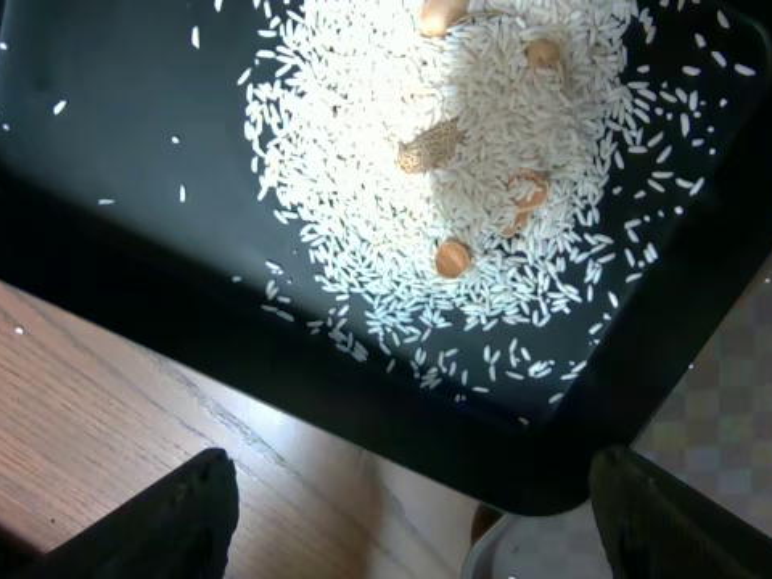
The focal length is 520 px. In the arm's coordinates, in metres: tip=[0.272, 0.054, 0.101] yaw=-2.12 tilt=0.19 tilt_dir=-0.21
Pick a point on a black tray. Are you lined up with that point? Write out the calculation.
Black tray: at (89, 262)
Going straight down, the gripper lands at: (425, 302)
Offset right in the image ≈ -0.126 m
Offset up in the image ≈ 0.014 m
Image right, in the arm's axes = (cos(yaw), sin(yaw)) = (cos(-2.12), sin(-2.12)) = (-0.522, -0.853)
Image up, in the arm's axes = (-sin(yaw), cos(yaw)) = (0.853, -0.522)
Move = offset right × image right + offset up × image up = -0.126 × (-0.522, -0.853) + 0.014 × (0.853, -0.522) = (0.078, 0.100) m
New position = tip + move = (0.272, 0.054) + (0.078, 0.100) = (0.350, 0.154) m
Length of the move = √(0.078² + 0.100²) = 0.127 m
Lined up (within 0.02 m)? 0.127 ≥ 0.02, so no
